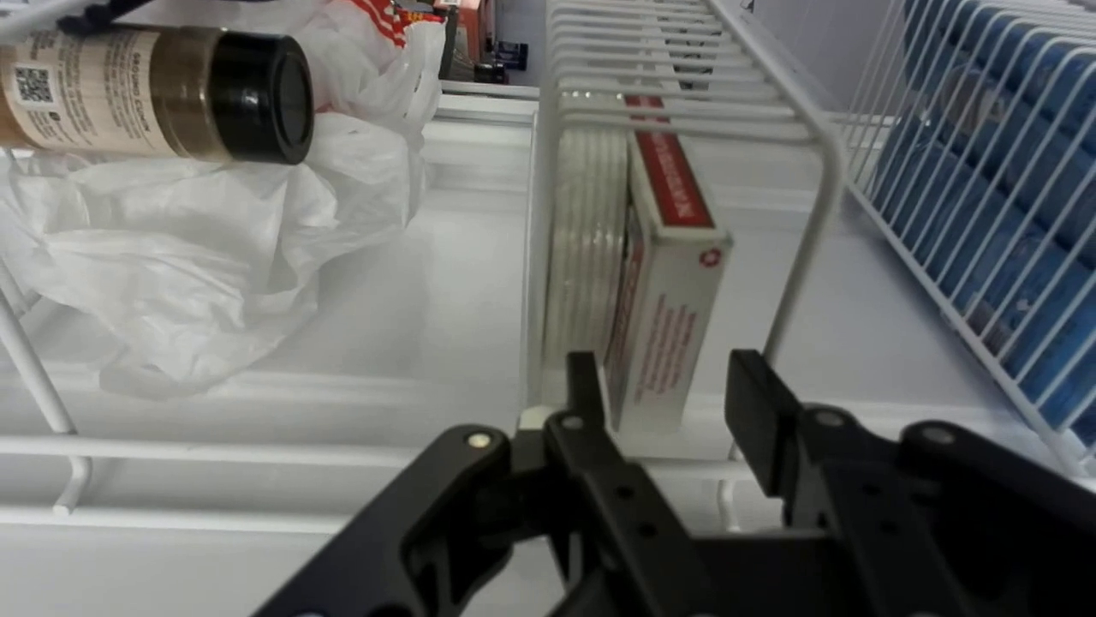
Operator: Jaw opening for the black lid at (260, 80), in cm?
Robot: roughly 3.6 cm
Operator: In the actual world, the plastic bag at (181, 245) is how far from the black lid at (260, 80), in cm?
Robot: roughly 5.9 cm
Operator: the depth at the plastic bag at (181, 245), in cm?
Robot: roughly 20.1 cm
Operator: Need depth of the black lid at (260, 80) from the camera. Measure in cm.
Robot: roughly 20.3 cm
